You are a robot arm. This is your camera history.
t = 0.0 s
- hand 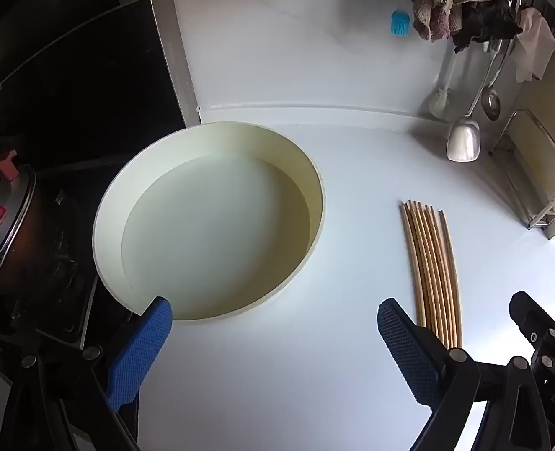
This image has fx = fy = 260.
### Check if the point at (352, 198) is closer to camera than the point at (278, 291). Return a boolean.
false

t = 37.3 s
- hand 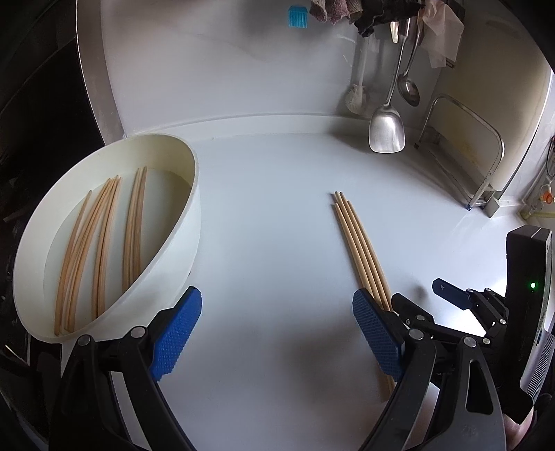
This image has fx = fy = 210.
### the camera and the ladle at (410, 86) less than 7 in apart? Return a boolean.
false

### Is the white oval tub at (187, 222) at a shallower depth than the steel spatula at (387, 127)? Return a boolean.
true

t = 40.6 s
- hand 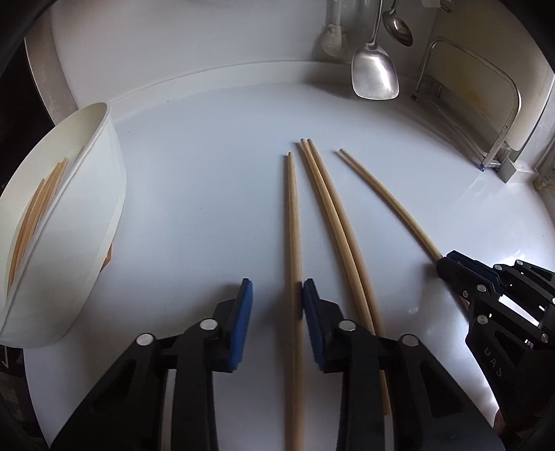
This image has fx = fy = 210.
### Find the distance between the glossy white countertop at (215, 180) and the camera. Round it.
7 in

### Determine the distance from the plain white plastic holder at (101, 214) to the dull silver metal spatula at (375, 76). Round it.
15 in

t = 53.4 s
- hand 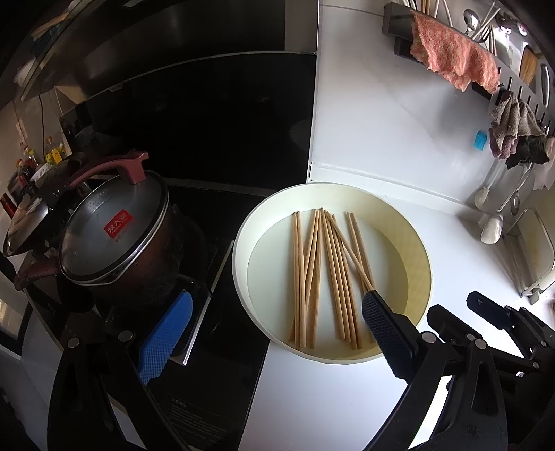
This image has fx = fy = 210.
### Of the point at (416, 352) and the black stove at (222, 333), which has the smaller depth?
the point at (416, 352)

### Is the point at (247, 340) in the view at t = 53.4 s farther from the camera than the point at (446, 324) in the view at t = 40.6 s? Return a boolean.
true

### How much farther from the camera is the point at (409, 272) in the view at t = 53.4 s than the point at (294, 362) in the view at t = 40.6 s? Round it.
8 in

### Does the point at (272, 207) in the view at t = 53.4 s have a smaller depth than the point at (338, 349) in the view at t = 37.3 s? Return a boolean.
false

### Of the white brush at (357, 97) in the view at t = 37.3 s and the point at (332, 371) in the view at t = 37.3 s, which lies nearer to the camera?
the point at (332, 371) in the view at t = 37.3 s

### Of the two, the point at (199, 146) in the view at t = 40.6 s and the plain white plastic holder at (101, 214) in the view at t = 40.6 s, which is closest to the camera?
the plain white plastic holder at (101, 214) in the view at t = 40.6 s

